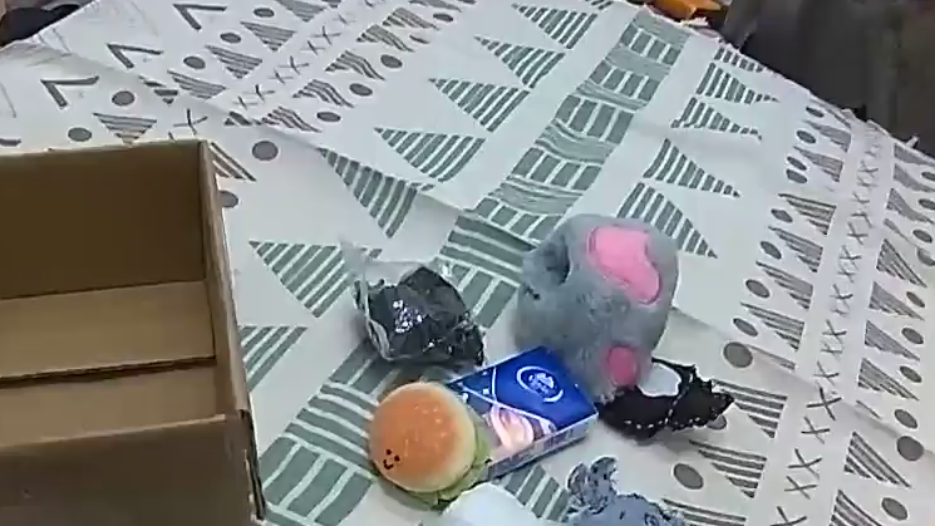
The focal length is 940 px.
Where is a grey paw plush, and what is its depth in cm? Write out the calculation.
Position in the image: (601, 286)
Edges: (575, 381), (610, 217)
Apparent size = sqrt((610 - 575)^2 + (381 - 217)^2) = 168 px
Physical size ≈ 8.7 cm
Depth = focal length * physical size / apparent size = 940 * 8.7 / 168 = 48.7 cm
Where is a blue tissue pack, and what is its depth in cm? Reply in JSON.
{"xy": [526, 408], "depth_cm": 45.0}
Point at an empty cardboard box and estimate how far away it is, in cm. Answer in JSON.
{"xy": [62, 362], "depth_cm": 47.6}
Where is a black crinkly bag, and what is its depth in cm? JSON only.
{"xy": [416, 314], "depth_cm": 46.9}
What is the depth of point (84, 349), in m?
0.484
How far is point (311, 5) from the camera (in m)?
0.756
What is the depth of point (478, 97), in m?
0.682
